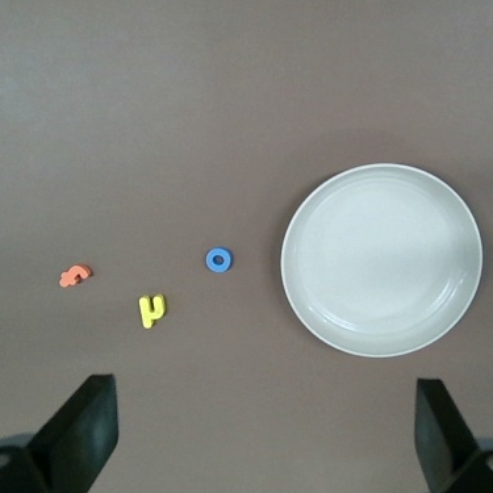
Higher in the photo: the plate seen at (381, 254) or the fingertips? the plate seen at (381, 254)
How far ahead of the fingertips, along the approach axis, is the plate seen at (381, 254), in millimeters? 353 mm
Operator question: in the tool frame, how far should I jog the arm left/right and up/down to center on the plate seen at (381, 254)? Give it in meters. right 0.093 m, down 0.032 m
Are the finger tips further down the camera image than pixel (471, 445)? no
